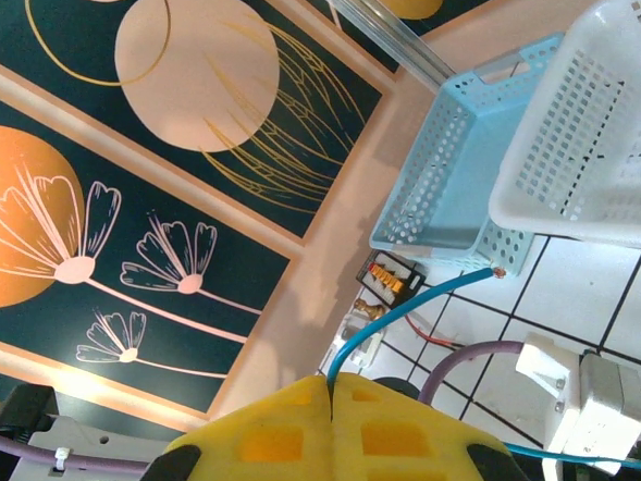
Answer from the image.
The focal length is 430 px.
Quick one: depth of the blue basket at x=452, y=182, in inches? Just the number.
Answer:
26.2
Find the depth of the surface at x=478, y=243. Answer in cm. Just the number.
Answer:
44.3
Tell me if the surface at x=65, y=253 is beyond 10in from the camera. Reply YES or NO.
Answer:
YES.
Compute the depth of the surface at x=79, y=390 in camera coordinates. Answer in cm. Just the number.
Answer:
66.8
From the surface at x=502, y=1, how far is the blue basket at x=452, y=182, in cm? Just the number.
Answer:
26.0
